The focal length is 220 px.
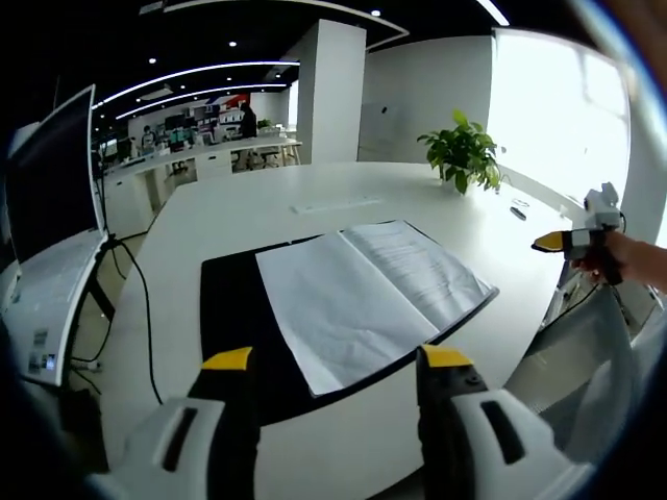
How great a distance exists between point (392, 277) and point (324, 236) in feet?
0.569

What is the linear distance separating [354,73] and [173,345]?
3.316m

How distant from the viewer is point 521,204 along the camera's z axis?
3.073 feet

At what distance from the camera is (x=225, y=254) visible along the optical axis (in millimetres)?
402

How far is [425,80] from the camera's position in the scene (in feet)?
7.308

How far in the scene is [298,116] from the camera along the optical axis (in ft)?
9.013

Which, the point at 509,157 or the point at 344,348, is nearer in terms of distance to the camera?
the point at 344,348

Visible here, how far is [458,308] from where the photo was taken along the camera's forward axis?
292mm

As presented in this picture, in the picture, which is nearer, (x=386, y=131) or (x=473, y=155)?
(x=473, y=155)

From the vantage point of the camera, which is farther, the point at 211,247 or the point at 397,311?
the point at 211,247

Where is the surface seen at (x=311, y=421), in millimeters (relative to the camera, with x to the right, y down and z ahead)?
(-25, 174, 171)

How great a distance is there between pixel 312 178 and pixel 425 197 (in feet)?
1.502

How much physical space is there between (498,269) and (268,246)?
0.513 m

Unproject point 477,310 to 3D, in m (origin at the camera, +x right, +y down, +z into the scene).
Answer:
(0.236, 0.102, 0.300)

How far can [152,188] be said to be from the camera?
2.166 m

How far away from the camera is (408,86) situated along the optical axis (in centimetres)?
251.2

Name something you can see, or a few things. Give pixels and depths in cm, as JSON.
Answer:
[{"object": "folder", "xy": [235, 303], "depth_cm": 29.9}]

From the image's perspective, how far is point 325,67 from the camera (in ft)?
6.884
